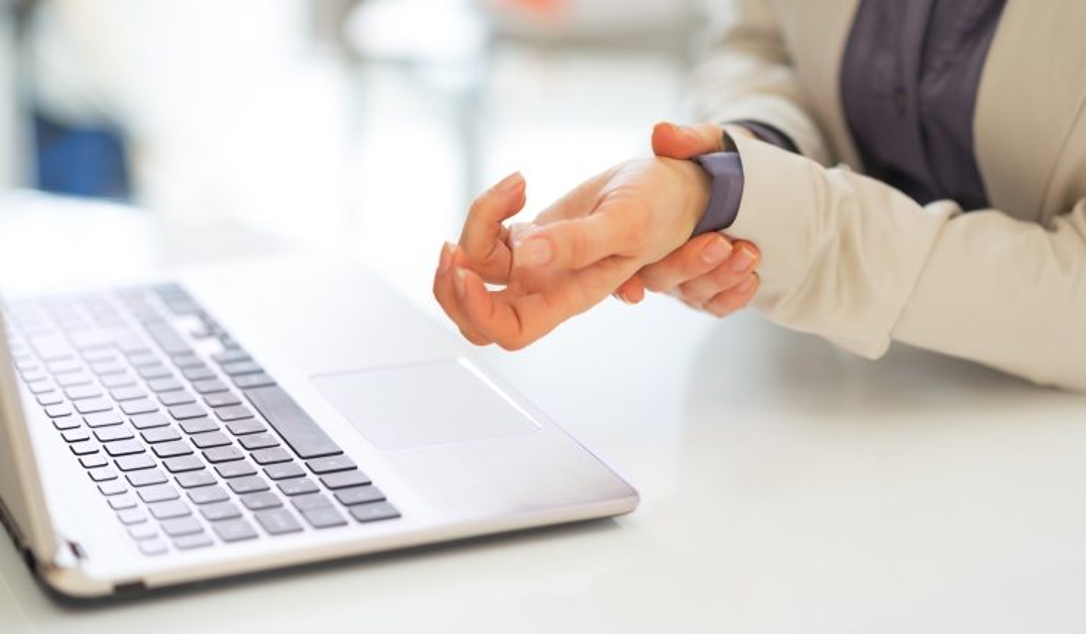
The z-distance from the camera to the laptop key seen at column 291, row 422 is 1169 millimeters.
